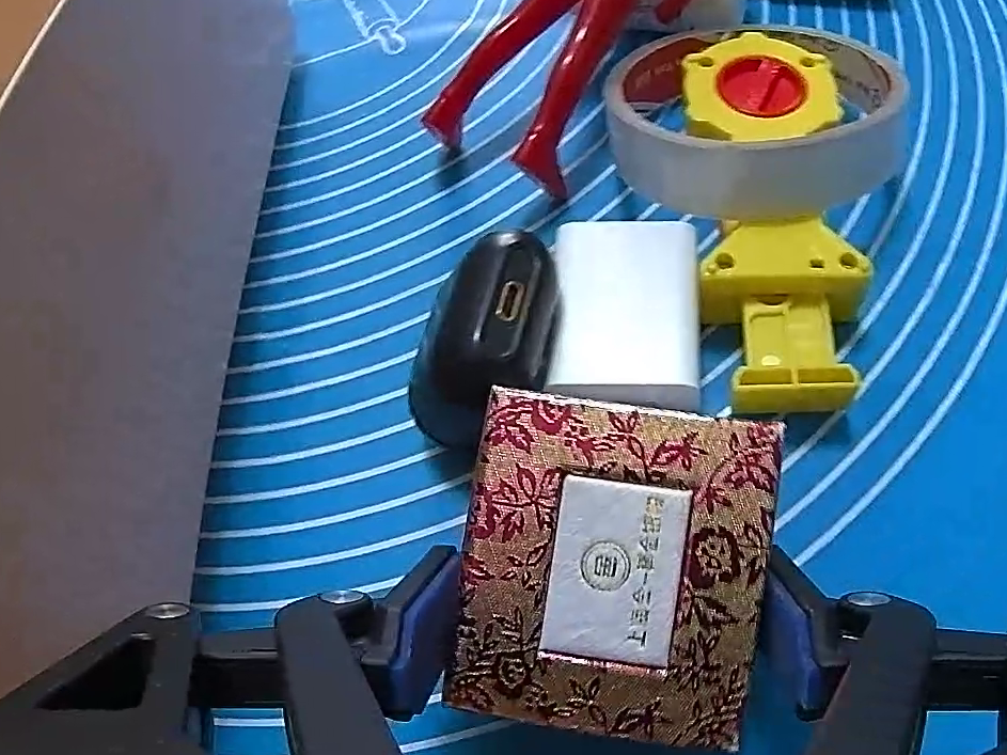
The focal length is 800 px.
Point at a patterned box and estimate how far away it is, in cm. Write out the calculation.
Position in the image: (620, 530)
Endpoints: (593, 732), (634, 408)
Apparent size = √((634 − 593)² + (732 − 408)²) = 327 px
True size ≈ 5.2 cm
Depth = focal length × true size / apparent size = 800 × 5.2 / 327 = 12.7 cm
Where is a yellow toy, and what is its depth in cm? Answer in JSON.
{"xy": [786, 280], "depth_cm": 18.4}
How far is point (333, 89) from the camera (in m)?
0.26
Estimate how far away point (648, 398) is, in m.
0.17
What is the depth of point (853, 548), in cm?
17.4
